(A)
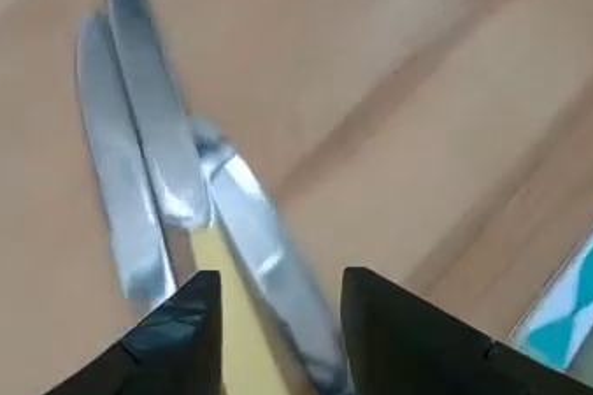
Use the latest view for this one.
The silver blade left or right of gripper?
left

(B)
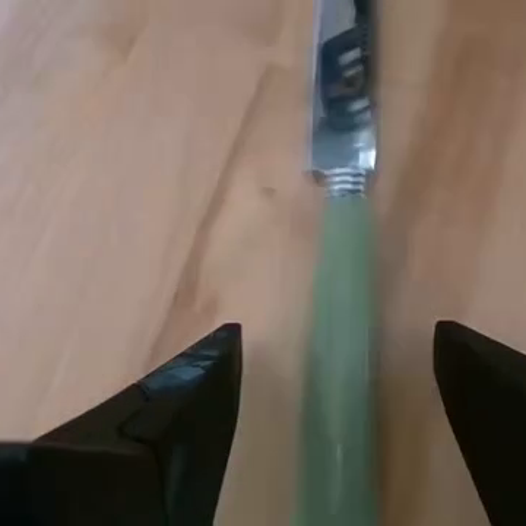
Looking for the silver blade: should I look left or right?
right

